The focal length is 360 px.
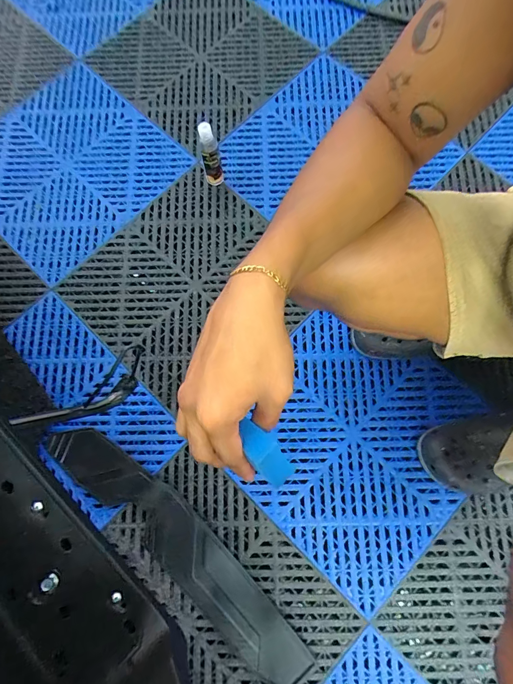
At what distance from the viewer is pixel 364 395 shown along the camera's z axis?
2.142 ft

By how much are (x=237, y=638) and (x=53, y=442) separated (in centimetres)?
43.4

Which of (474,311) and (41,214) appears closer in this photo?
(474,311)

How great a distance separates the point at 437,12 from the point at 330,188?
5.05 inches

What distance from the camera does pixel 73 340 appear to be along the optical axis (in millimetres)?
683

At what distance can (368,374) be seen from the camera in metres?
0.662

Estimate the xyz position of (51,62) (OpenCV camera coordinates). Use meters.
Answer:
(-0.462, -0.630, 0.818)

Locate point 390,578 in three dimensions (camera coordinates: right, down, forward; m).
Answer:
(0.213, 0.375, 0.577)

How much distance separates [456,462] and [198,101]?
2.895 feet

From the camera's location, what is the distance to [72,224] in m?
0.732

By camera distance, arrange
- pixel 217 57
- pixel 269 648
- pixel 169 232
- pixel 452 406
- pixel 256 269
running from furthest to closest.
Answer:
1. pixel 217 57
2. pixel 169 232
3. pixel 452 406
4. pixel 269 648
5. pixel 256 269

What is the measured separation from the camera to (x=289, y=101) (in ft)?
2.645

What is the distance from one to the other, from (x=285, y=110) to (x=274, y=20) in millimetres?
258

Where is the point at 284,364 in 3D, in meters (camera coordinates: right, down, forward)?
(0.019, 0.015, 0.252)

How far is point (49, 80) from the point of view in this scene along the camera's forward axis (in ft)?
2.659

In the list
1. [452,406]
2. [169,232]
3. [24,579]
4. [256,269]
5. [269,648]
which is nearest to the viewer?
[256,269]

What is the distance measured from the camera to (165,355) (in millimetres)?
672

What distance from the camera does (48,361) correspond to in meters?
0.674

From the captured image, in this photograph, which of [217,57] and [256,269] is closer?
[256,269]

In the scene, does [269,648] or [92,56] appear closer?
[269,648]

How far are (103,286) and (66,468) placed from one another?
1.103ft

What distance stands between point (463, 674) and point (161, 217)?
3.040 ft

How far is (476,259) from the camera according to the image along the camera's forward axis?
0.362 metres
